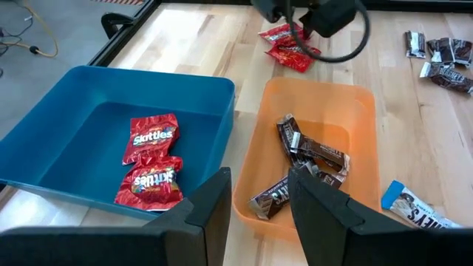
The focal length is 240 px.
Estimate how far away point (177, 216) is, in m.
0.06
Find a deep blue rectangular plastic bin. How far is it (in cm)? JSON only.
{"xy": [63, 147], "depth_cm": 34.4}
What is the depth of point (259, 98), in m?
0.38
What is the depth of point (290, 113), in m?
0.34
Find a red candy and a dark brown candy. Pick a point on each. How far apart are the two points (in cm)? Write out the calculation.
Red candy: pixel (150, 192), depth ≈ 28.1 cm
Dark brown candy: pixel (446, 77), depth ≈ 35.6 cm
Gap in the image plane ≈ 44.3 cm
Depth gap = 35.6 − 28.1 = 7.5 cm
Distance = √(gap in the image plane² + depth gap²) = √(44.3² + 7.5²) = 44.9 cm
